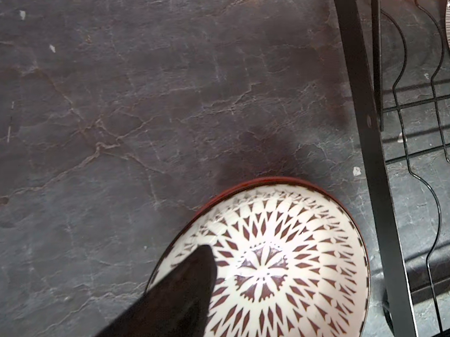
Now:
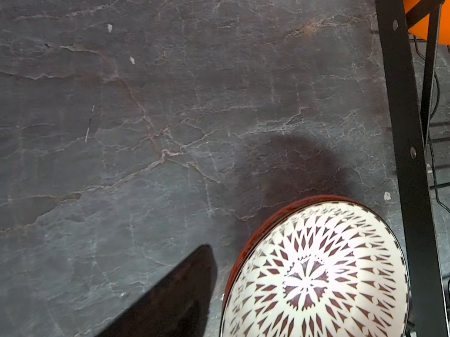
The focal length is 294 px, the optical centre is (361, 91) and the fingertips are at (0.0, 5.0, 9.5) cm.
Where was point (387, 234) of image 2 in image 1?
[340, 214]
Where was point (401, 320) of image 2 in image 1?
[362, 306]
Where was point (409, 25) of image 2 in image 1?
out of view
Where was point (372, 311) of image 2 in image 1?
[335, 297]
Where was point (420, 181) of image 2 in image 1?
[377, 155]
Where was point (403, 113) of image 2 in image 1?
[357, 78]
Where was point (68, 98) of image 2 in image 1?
out of view
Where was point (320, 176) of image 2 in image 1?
[279, 156]
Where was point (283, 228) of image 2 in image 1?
[223, 217]
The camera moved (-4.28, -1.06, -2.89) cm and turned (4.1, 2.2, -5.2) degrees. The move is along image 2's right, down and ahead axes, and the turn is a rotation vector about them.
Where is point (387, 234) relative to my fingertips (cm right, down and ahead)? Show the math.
In image 1: (340, 214)
Lens distortion: small
With the camera's turn undone = (340, 214) rotated by (-4.1, -2.2, 5.2) degrees = (315, 237)
Shift in x = 315 - 387 = -72 px
Pixels from centre = 315 - 361 = -46 px
Depth = (focal length * move right - pixels from centre * move ahead) / shift = (294 * (-4.28) - (-46) * (-2.89)) / (-72) = (-1258.32 - 132.94) / (-72) = -1391.26 / (-72) = 19.3 cm
Right of the camera: about 1.7 cm
Down from the camera: about 8.8 cm
Offset = (right, down, depth) - fingertips = (1.7, 8.8, 19.3) - (0.0, 5.0, 9.5) = (1.7, 3.8, 9.8) cm
Between the fingers? no
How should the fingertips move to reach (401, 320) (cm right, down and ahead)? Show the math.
In image 1: (362, 306)
Lens distortion: small
With the camera's turn undone = (362, 306) rotated by (-4.1, -2.2, 5.2) degrees = (329, 339)
Shift in x = 329 - 401 = -72 px
Pixels from centre = 329 - 361 = -32 px
Depth = (focal length * move right - pixels from centre * move ahead) / shift = (294 * (-4.28) - (-32) * (-2.89)) / (-72) = (-1258.32 - 92.48) / (-72) = -1350.8 / (-72) = 18.8 cm
Right of the camera: about 2.6 cm
Down from the camera: about 13.8 cm
Offset = (right, down, depth) - fingertips = (2.6, 13.8, 18.8) - (0.0, 5.0, 9.5) = (2.6, 8.8, 9.3) cm
Between the fingers? no
